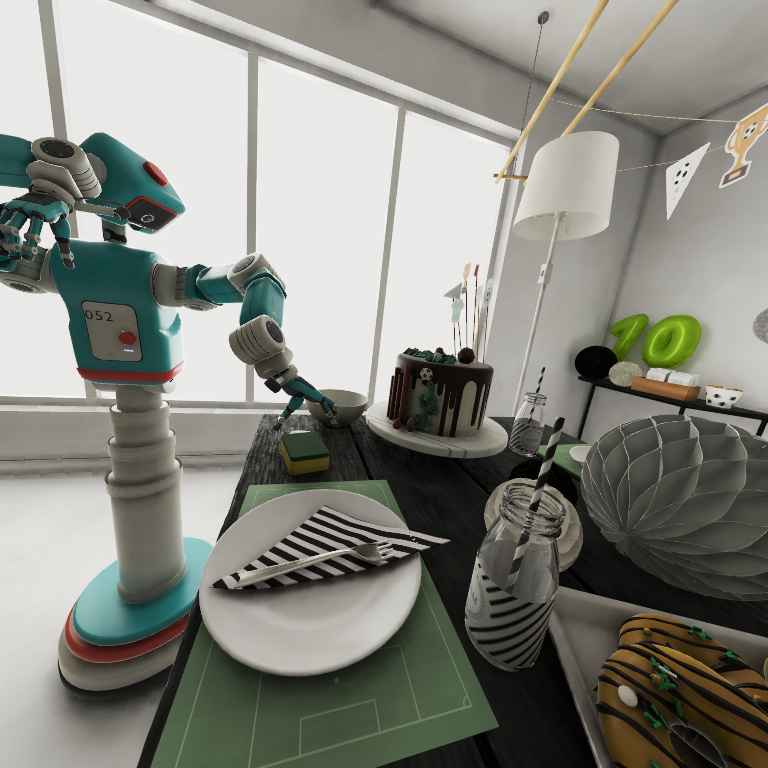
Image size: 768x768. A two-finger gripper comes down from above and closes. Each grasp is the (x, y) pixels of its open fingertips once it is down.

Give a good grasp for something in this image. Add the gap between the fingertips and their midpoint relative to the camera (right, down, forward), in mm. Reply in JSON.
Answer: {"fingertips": [[281, 473], [335, 464]], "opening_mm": 89, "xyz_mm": [-121, 139, 457]}

